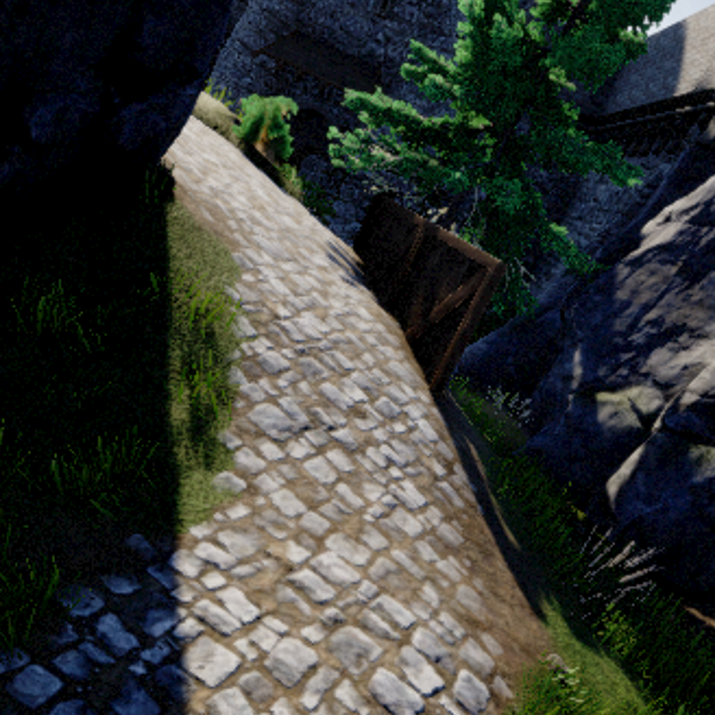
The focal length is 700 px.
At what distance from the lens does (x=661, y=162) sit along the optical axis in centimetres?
1986

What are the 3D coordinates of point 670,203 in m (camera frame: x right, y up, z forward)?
(7.20, 3.38, 16.73)

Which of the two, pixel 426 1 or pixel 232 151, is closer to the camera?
pixel 232 151

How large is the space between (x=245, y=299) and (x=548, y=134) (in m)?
7.53

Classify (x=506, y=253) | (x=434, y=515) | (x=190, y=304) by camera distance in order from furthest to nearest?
(x=506, y=253)
(x=190, y=304)
(x=434, y=515)

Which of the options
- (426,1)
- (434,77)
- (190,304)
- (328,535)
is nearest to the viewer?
(328,535)

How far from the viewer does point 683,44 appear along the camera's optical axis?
21.1 metres

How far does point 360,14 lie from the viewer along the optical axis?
30416mm

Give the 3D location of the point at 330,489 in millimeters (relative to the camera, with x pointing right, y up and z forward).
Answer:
(-266, -1318, 6721)

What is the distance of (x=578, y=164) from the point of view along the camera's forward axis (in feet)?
42.3

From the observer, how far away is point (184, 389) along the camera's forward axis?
717cm

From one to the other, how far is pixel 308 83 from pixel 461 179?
21.1 metres

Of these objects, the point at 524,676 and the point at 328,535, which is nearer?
the point at 524,676

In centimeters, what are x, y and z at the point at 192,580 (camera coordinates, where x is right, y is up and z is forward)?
(-125, -170, 510)

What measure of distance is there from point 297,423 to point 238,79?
1095 inches

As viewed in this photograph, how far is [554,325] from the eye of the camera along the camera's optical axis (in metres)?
16.6

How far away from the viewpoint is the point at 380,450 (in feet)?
25.3

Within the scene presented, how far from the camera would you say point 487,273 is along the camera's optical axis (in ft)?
31.0

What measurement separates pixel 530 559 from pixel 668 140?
52.3 feet

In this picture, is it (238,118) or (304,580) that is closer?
(304,580)

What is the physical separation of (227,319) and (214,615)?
417 centimetres

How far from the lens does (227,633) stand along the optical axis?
15.6ft

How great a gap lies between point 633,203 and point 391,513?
49.1 feet
